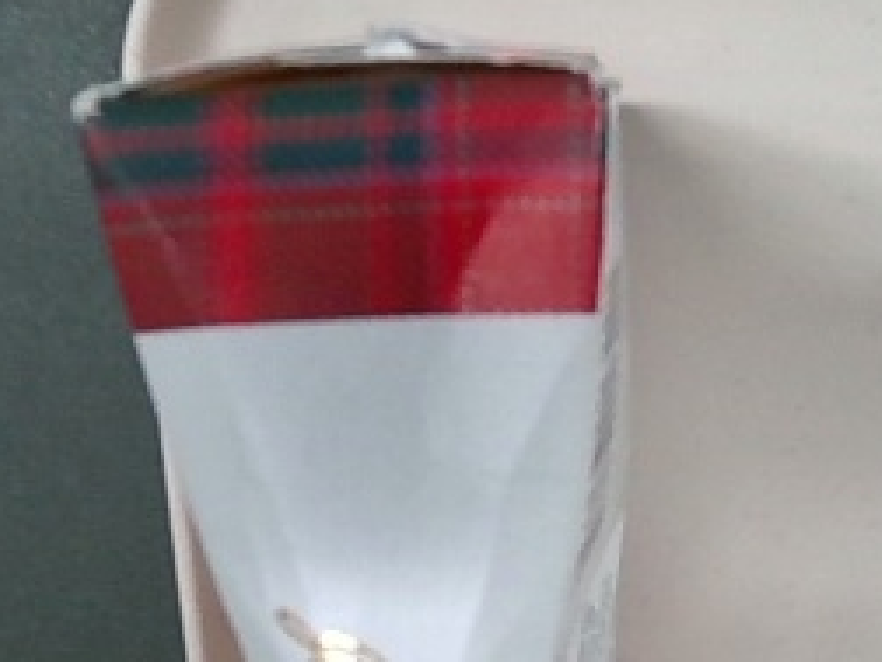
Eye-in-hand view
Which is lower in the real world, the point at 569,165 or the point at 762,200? The point at 762,200
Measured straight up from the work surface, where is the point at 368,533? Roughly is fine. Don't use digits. Eleven centimetres
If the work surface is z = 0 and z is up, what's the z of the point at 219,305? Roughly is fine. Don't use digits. Ten centimetres
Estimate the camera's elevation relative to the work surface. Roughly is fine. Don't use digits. Twenty-two centimetres
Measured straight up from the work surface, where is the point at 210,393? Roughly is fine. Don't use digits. Ten centimetres
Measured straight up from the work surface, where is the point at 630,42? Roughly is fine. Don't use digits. Zero centimetres
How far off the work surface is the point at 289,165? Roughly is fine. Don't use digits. Ten centimetres
